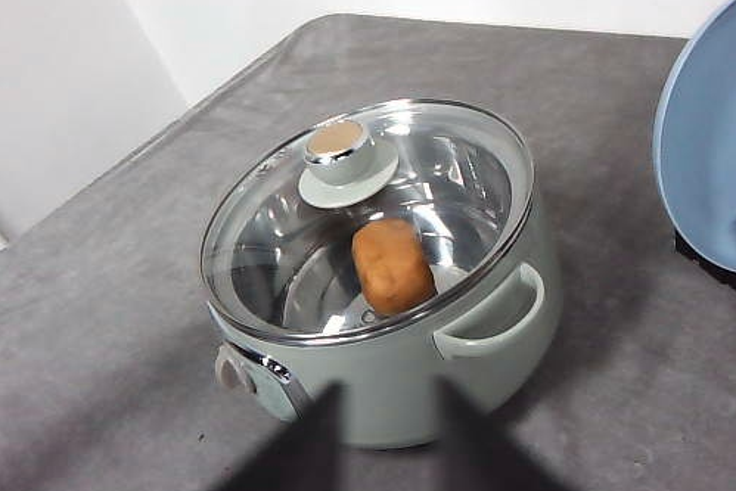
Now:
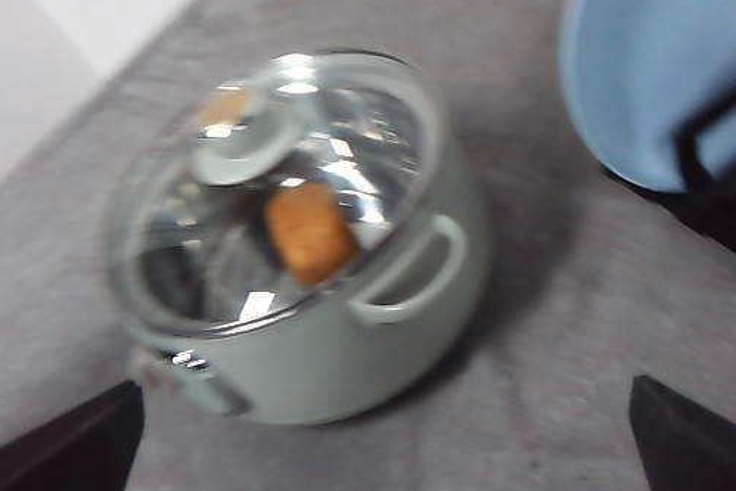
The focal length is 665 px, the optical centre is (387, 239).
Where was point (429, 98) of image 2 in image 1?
[524, 155]
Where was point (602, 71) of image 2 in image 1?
[692, 151]
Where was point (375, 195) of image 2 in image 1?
[451, 240]
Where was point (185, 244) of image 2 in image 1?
[271, 257]
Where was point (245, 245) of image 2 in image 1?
[323, 268]
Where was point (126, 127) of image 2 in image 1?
[214, 147]
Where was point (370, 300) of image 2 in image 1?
[452, 331]
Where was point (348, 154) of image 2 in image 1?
[431, 197]
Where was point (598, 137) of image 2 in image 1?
[681, 213]
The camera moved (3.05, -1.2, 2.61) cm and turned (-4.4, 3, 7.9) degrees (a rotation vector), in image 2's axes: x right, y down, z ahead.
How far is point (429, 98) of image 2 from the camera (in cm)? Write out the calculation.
Match in image 1: (524, 155)
Lens distortion: small
Corrected for the turn = (524, 155) rotated by (4.4, -3, -7.9) degrees = (473, 88)
Parallax in x = 473 − 429 = 44 px
Pixels from centre = 473 − 387 = 86 px
Depth = (focal length × move right − pixels from centre × move ahead) ÷ parallax = (665 × 3.05 − 86 × 2.61) ÷ 44 = (2028.25 − 224.46) ÷ 44 = 1803.79 ÷ 44 = 41.0 cm
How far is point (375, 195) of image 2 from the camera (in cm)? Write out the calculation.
Match in image 1: (451, 240)
Lens distortion: small
Corrected for the turn = (451, 240) rotated by (4.4, -3, -7.9) degrees = (412, 183)
Parallax in x = 412 − 375 = 37 px
Pixels from centre = 412 − 387 = 25 px
Depth = (focal length × move right − pixels from centre × move ahead) ÷ parallax = (665 × 3.05 − 25 × 2.61) ÷ 37 = (2028.25 − 65.25) ÷ 37 = 1963 ÷ 37 = 53.1 cm
